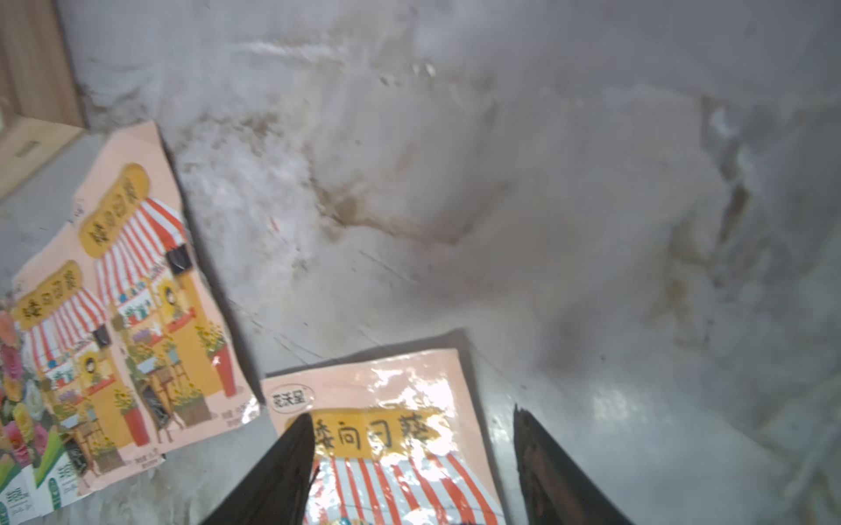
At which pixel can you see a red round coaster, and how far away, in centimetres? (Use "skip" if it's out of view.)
skip
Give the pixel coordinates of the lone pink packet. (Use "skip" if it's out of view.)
(386, 436)
